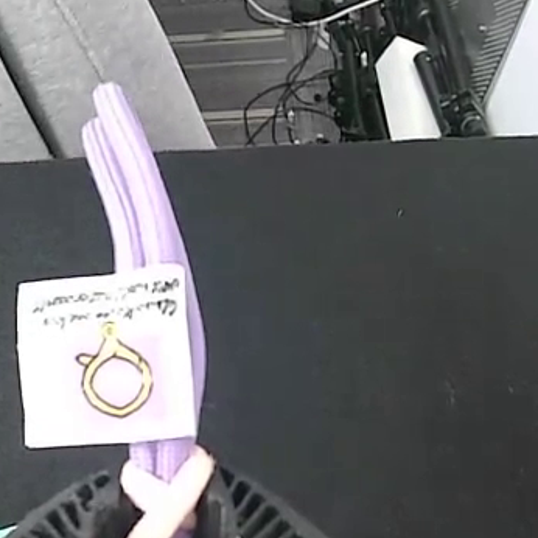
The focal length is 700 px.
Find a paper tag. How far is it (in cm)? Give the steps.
Position in the image: (104, 338)
Edge pixels: (20, 361), (189, 351)
Size in the image = sqrt((189 - 20)**2 + (361 - 351)**2) = 169 px
True size ~ 3.3 cm
Distance from the camera = focal length * true size / size in the image = 700 * 3.3 / 169 = 13.7 cm
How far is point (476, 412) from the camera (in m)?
0.34
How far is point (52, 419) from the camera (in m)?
0.13
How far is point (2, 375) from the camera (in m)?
0.37
